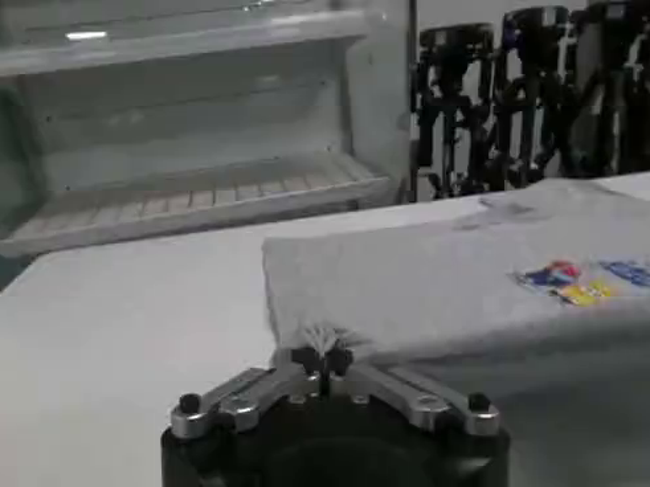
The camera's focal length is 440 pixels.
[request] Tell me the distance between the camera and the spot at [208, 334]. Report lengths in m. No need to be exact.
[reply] 0.4
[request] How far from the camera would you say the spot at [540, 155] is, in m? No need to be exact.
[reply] 1.4
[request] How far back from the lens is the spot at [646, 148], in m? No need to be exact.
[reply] 1.3
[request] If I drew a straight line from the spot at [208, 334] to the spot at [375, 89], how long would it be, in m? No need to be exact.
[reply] 0.8
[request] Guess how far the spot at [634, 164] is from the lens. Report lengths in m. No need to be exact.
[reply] 1.3
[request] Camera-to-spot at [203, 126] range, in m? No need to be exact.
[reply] 1.3
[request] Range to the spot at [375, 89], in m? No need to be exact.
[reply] 1.1
